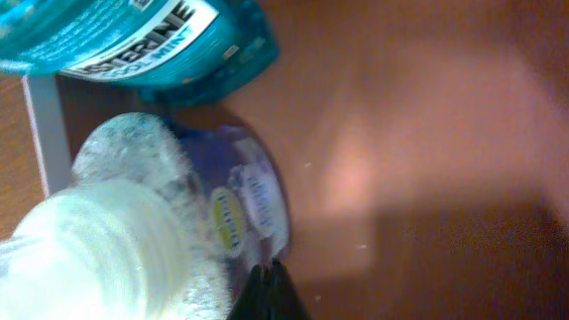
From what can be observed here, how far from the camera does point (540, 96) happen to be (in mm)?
157

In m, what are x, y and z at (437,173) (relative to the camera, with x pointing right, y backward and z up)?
(0.078, -0.169, -0.007)

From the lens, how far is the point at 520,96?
0.520 feet

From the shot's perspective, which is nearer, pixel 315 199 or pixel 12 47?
pixel 12 47

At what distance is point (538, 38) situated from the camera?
0.511 ft

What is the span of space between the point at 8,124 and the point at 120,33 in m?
0.22

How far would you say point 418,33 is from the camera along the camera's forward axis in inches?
6.62

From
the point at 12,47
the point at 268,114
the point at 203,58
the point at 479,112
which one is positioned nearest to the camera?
the point at 12,47

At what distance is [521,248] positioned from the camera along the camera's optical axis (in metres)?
0.16

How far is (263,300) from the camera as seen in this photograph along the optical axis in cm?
7.0

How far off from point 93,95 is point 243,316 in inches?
4.72

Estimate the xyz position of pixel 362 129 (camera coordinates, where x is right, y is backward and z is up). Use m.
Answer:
(0.042, -0.177, 0.016)

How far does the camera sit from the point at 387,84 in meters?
0.17

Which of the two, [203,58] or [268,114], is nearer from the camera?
[203,58]

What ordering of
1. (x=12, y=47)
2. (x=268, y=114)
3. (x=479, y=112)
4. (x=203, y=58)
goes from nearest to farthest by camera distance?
(x=12, y=47), (x=203, y=58), (x=479, y=112), (x=268, y=114)

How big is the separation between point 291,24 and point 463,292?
169 mm

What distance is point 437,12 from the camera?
165mm

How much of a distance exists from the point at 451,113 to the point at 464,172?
3.0 centimetres

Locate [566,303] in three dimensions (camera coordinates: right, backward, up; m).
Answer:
(0.134, -0.158, -0.068)

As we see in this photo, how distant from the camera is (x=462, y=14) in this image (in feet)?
0.53

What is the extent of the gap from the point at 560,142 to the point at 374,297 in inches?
4.62

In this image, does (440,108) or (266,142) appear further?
(266,142)

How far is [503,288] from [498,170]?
2.33 inches
